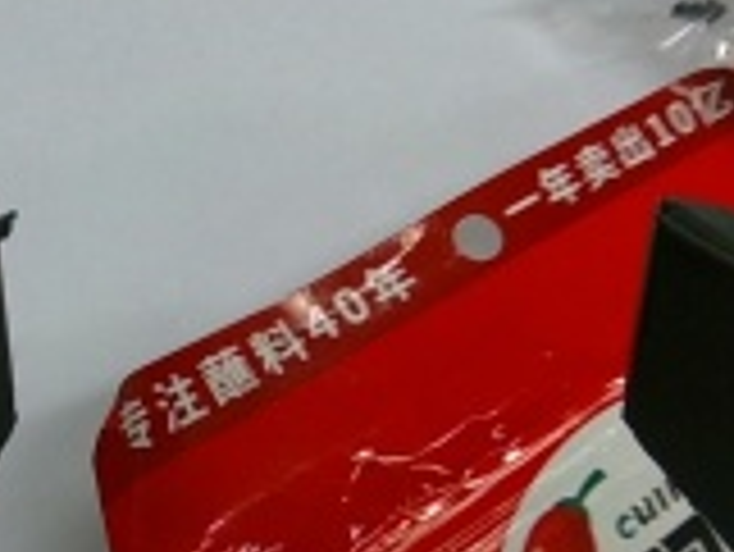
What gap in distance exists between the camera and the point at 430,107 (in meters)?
0.207

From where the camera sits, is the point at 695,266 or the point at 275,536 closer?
the point at 695,266

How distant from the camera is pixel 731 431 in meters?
0.098

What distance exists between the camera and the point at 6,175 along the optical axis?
17.6cm

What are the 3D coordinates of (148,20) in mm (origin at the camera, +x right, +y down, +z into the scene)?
(-46, -54, 207)

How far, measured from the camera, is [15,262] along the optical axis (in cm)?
16.6

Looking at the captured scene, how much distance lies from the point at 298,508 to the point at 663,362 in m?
0.053

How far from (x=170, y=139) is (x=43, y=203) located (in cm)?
2.8

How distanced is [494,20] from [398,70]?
0.030m

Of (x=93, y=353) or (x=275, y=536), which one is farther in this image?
(x=93, y=353)

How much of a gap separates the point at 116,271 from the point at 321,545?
6.2 centimetres

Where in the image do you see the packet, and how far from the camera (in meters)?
[503,522], 0.144 meters

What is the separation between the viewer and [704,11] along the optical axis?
224mm

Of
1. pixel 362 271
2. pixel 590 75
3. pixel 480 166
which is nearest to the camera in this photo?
pixel 362 271

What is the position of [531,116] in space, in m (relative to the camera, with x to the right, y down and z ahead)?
(0.033, -0.033, 0.210)

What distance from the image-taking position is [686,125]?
0.187 meters

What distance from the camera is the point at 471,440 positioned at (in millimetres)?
148

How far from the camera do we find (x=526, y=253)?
6.47 inches
